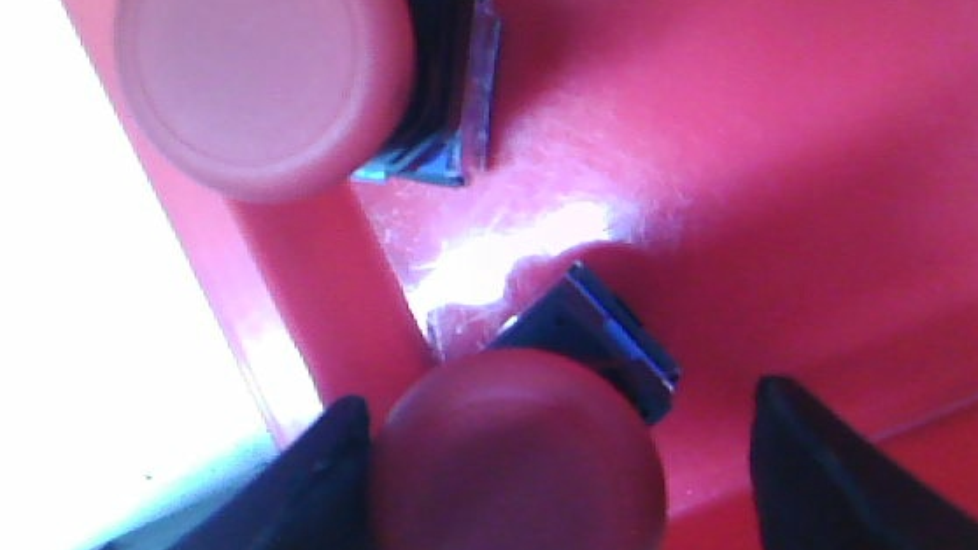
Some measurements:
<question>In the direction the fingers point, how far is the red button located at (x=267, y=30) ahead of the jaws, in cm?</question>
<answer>0.7 centimeters.</answer>
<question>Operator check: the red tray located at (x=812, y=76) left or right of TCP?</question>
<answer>Right.</answer>
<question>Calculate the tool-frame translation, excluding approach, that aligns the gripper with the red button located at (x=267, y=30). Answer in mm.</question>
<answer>36 millimeters left, 56 millimeters up.</answer>
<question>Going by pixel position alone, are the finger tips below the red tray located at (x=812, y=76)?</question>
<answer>Yes.</answer>
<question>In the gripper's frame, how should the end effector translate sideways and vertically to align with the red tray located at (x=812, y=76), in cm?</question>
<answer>4.9 centimeters right, 3.8 centimeters up.</answer>
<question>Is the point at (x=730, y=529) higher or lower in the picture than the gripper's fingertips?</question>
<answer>Lower.</answer>
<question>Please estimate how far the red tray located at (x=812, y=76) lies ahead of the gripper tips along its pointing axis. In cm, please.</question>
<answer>7.0 centimeters.</answer>
